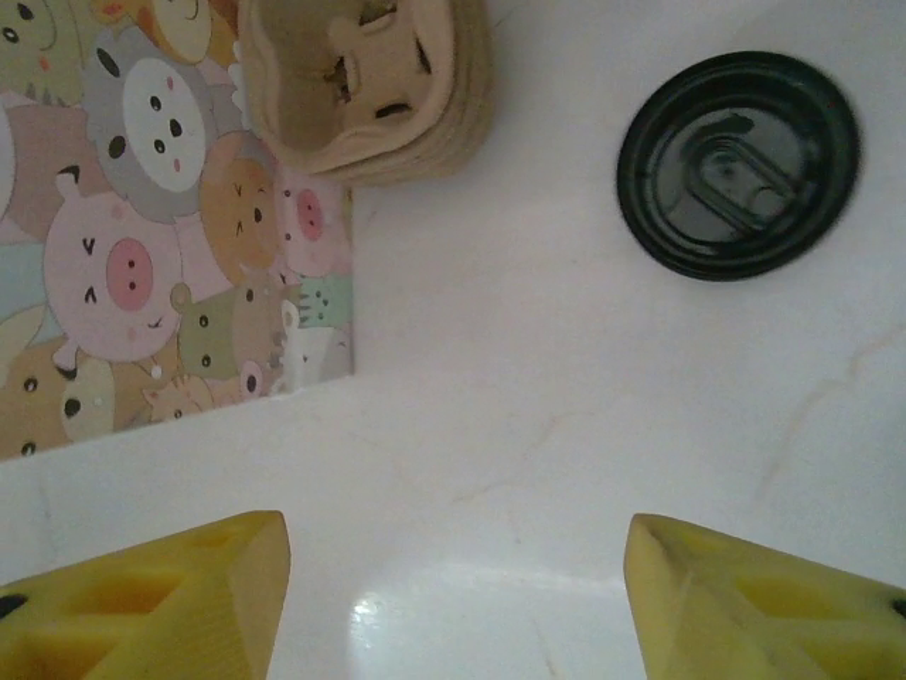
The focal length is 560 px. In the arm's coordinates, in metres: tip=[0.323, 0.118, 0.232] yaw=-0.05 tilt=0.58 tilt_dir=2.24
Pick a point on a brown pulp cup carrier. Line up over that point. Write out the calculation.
Brown pulp cup carrier: pixel (347, 88)
Spot straight below the gripper: (617, 388)
Offset right in the image ≈ -0.133 m
Offset up in the image ≈ 0.157 m
Image right, in the arm's axes = (cos(yaw), sin(yaw)) = (cos(-0.05), sin(-0.05)) = (0.999, -0.050)
Image up, in the arm's axes = (-sin(yaw), cos(yaw)) = (0.050, 0.999)
Move = offset right × image right + offset up × image up = -0.133 × (0.999, -0.050) + 0.157 × (0.050, 0.999) = (-0.125, 0.163) m
New position = tip + move = (0.323, 0.118) + (-0.125, 0.163) = (0.198, 0.281) m
Length of the move = √((-0.125)² + 0.163²) = 0.205 m
Lined up already (within 0.02 m)? 0.205 ≥ 0.02, so no
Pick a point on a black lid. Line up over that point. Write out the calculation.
Black lid: pixel (738, 170)
Spot straight below the gripper: (617, 388)
Offset right in the image ≈ 0.053 m
Offset up in the image ≈ 0.100 m
Image right, in the arm's axes = (cos(yaw), sin(yaw)) = (cos(-0.05), sin(-0.05)) = (0.999, -0.050)
Image up, in the arm's axes = (-sin(yaw), cos(yaw)) = (0.050, 0.999)
Move = offset right × image right + offset up × image up = 0.053 × (0.999, -0.050) + 0.100 × (0.050, 0.999) = (0.058, 0.097) m
New position = tip + move = (0.323, 0.118) + (0.058, 0.097) = (0.381, 0.215) m
Length of the move = √(0.058² + 0.097²) = 0.113 m
Lined up already (within 0.02 m)? 0.113 ≥ 0.02, so no
